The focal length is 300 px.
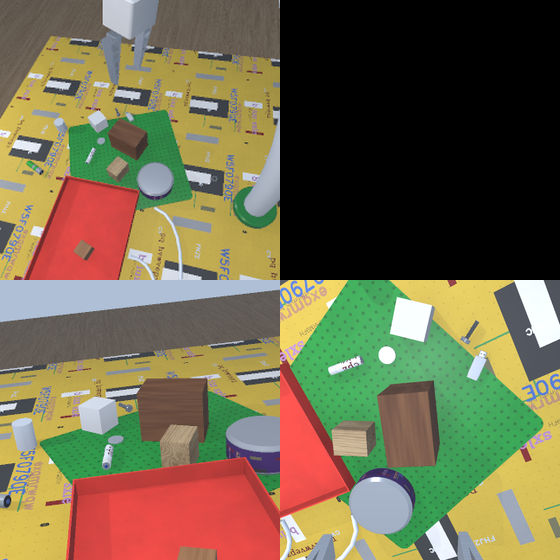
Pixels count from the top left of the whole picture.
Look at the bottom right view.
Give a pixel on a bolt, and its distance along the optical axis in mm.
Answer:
(469, 333), 334 mm

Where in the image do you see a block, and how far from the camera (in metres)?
(354, 438), 0.355 metres

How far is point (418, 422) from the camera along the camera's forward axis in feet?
1.013

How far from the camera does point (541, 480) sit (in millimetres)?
382

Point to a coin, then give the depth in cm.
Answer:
(386, 355), 35.8 cm

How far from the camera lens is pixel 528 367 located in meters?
0.344

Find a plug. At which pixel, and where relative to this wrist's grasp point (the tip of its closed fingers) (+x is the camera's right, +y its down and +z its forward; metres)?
(477, 366), offset (0.078, -0.124, 0.196)

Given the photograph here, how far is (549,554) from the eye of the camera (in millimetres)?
412

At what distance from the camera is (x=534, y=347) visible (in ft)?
1.106

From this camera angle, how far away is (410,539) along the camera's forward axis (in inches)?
17.08

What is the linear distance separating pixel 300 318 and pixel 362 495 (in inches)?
9.15

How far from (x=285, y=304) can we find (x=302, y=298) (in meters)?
0.024

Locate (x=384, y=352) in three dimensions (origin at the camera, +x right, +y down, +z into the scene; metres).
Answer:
(-0.043, -0.081, 0.358)

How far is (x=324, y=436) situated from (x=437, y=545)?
0.225 m

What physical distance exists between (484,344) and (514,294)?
0.196 feet

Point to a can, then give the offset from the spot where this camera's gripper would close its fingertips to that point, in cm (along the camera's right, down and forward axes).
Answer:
(383, 501), offset (-3.5, 4.2, 23.2)

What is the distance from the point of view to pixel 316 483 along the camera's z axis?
0.424 meters

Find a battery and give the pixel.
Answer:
[346,365]

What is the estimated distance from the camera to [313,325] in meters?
0.362

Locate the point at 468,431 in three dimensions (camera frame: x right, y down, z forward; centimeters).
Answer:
(6.1, 1.4, 37.5)
